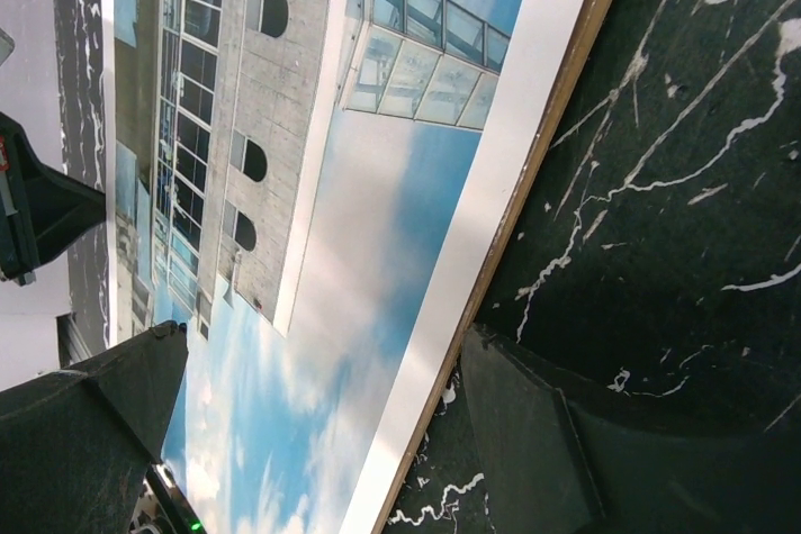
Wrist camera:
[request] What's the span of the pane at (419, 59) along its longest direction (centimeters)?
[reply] 2.1
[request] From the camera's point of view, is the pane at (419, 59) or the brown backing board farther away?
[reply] pane
